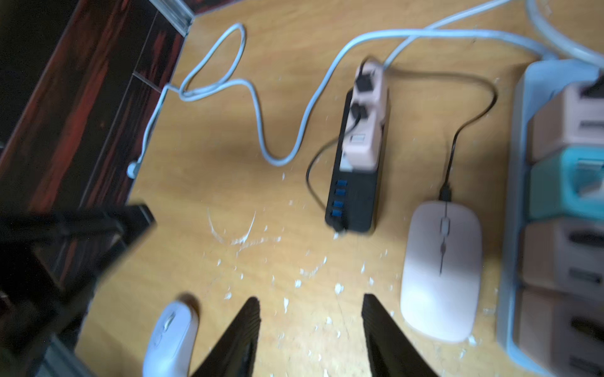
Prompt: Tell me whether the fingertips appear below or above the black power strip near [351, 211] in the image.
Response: The fingertips appear below the black power strip near [351, 211] in the image.

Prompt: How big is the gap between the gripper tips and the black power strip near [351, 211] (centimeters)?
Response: The fingertips are 13.2cm from the black power strip near [351, 211].

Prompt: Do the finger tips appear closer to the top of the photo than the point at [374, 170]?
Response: No.

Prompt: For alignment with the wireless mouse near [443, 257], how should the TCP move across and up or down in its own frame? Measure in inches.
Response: The in-plane displacement from the gripper axis to the wireless mouse near [443, 257] amounts to 4.7in to the right and 1.8in down.

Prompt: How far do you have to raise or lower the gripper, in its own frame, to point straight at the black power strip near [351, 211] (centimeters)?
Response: In the gripper frame, the vertical correction needed to align with the black power strip near [351, 211] is 3.0cm down.

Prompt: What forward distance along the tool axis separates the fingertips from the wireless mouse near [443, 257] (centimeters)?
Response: 7.8cm ahead.

